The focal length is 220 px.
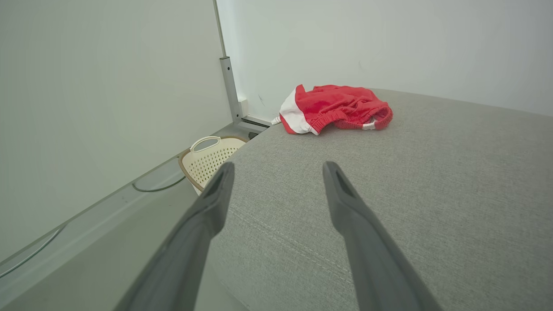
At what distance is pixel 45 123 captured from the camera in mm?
498

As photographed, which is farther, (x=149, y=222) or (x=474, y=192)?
(x=149, y=222)

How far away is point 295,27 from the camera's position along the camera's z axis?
0.781m

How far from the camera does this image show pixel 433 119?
1.196 ft

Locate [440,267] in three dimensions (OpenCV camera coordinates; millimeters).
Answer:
(150, 102, 188)

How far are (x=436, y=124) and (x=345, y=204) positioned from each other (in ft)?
1.167

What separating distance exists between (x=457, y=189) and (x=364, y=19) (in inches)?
23.84

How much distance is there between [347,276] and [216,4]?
3.211 ft

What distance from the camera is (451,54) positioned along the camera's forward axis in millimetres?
562

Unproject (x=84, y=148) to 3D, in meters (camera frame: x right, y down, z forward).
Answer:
(-0.526, -0.021, 0.575)

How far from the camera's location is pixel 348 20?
673 millimetres

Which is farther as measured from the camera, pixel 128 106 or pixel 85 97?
pixel 128 106

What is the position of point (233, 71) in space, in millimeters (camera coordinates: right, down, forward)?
(-205, -403, 1047)

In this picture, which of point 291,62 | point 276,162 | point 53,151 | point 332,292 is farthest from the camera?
point 291,62

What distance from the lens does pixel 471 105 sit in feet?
1.325

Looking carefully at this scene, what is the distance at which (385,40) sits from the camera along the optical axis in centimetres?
63.9

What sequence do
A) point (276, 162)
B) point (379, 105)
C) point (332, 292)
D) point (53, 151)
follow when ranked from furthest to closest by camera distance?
point (53, 151)
point (379, 105)
point (276, 162)
point (332, 292)

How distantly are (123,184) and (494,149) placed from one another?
2.912 feet

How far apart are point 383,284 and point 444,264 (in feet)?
0.622

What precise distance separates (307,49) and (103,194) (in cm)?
82.3

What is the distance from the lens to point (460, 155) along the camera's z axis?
0.913 ft

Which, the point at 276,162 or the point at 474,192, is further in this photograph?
the point at 276,162

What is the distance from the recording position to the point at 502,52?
0.499 m
